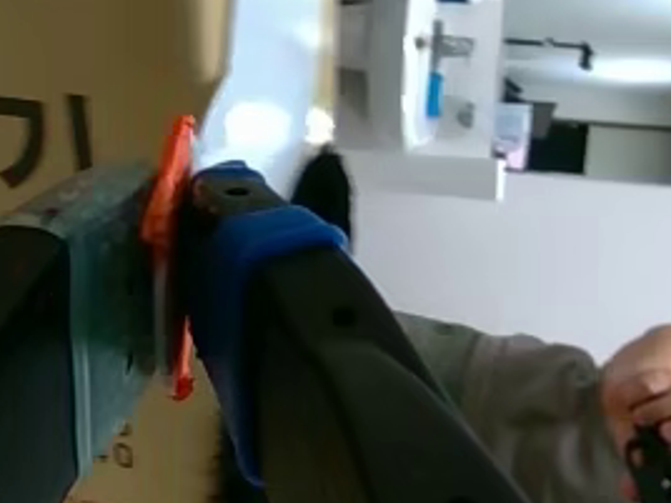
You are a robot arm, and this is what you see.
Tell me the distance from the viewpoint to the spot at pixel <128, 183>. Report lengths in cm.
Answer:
Around 11.1 cm
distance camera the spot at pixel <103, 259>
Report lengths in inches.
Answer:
Around 4.1 in
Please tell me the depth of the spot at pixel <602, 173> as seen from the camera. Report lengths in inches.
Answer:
Around 102.8 in
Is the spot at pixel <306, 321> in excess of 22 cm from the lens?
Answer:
No
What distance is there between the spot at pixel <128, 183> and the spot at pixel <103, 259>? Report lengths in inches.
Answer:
Around 0.4 in
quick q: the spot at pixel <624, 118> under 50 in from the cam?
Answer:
No
